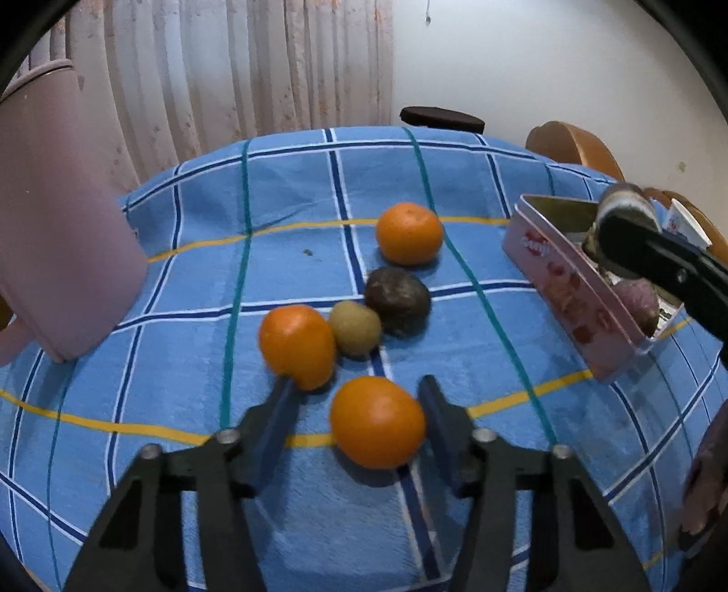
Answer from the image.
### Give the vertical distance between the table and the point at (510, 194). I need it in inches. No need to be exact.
Its height is 1 inch.

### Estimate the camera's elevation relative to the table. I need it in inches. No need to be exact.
It's 5 inches up.

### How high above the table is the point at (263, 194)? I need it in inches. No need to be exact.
Its height is 1 inch.

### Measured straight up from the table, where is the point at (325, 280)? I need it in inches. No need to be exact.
It's 0 inches up.

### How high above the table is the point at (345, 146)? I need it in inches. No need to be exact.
It's 2 inches up.

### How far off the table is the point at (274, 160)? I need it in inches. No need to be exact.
Its height is 2 inches.

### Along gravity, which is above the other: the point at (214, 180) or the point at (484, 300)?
The point at (214, 180) is higher.

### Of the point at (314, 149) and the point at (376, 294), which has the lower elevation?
It's the point at (376, 294).

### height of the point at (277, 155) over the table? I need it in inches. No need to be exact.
It's 2 inches up.

